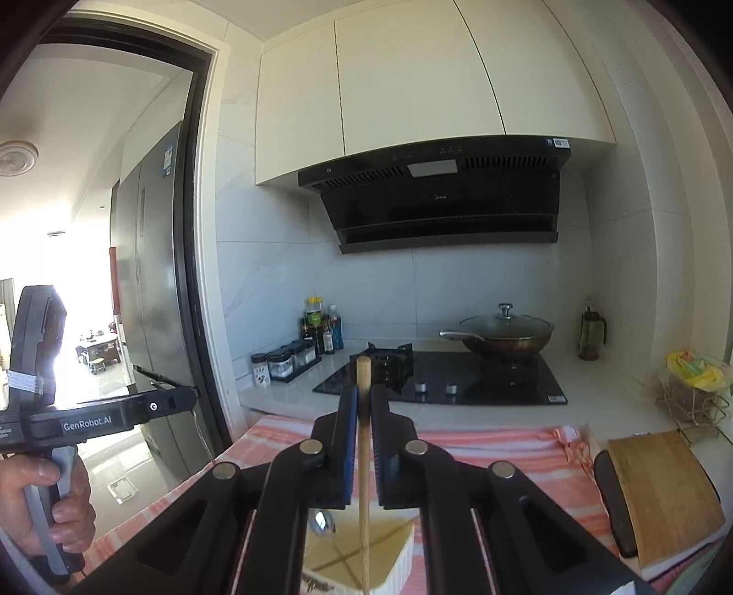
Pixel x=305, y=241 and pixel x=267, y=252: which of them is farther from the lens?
Pixel x=305, y=241

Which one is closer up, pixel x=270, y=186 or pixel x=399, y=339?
Pixel x=270, y=186

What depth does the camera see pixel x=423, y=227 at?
1017 millimeters

